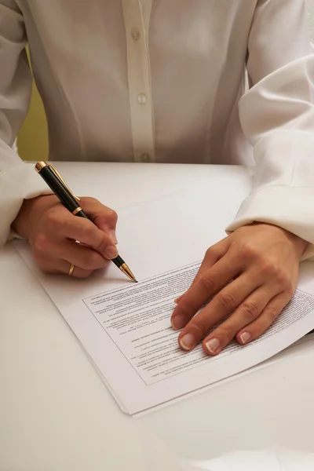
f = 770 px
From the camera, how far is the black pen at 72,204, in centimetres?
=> The black pen at 72,204 sits about 64.9 cm away.
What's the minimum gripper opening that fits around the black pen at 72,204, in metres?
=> I'd put it at 0.012 m.
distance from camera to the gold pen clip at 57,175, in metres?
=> Roughly 0.651 m.
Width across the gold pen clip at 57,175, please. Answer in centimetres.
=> roughly 0.4 cm
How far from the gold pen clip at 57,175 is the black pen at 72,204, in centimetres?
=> It's about 2.8 cm.
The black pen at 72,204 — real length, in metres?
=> That's around 0.129 m.
